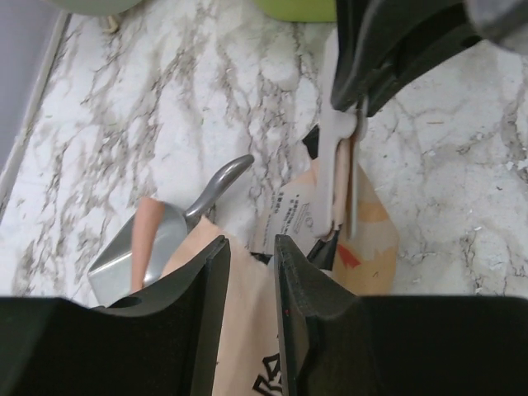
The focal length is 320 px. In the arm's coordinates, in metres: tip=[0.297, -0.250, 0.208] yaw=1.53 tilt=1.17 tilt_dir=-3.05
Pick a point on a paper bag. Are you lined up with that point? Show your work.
Paper bag: pixel (256, 351)
Going straight down, the gripper lands at: (314, 270)
Error right in the picture: about -0.012 m
Error up in the picture: about -0.054 m
Picture right, in the arm's axes = (cos(yaw), sin(yaw)) = (cos(1.53), sin(1.53)) = (0.041, 0.999)
Picture up, in the arm's axes = (-sin(yaw), cos(yaw)) = (-0.999, 0.041)
Move = error right * picture right + error up * picture up = -0.012 * (0.041, 0.999) + (-0.054) * (-0.999, 0.041) = (0.053, -0.014) m
Target = tip + move = (0.297, -0.250) + (0.053, -0.014) = (0.350, -0.264) m
Distance to move = sqrt(0.053^2 + (-0.014)^2) = 0.055 m
Lined up (within 0.02 m)? 0.055 >= 0.02, so no
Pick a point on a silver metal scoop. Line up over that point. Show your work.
Silver metal scoop: pixel (110, 270)
Going straight down, the gripper lands at: (314, 270)
Error right in the picture: about -0.227 m
Error up in the picture: about 0.004 m
Picture right, in the arm's axes = (cos(yaw), sin(yaw)) = (cos(1.53), sin(1.53)) = (0.041, 0.999)
Picture up, in the arm's axes = (-sin(yaw), cos(yaw)) = (-0.999, 0.041)
Move = error right * picture right + error up * picture up = -0.227 * (0.041, 0.999) + 0.004 * (-0.999, 0.041) = (-0.013, -0.227) m
Target = tip + move = (0.297, -0.250) + (-0.013, -0.227) = (0.284, -0.477) m
Distance to move = sqrt((-0.013)^2 + (-0.227)^2) = 0.227 m
Lined up already (within 0.02 m)? 0.227 >= 0.02, so no
